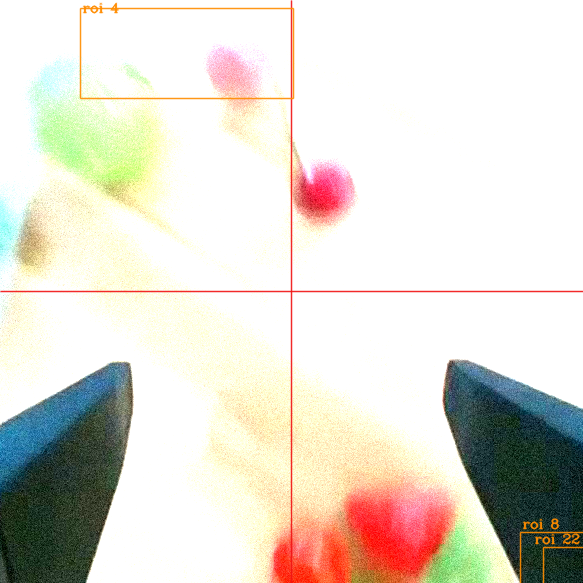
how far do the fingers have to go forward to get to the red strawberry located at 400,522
3.3 cm

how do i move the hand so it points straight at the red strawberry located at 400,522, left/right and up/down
right: 3.9 cm and down: 6.9 cm

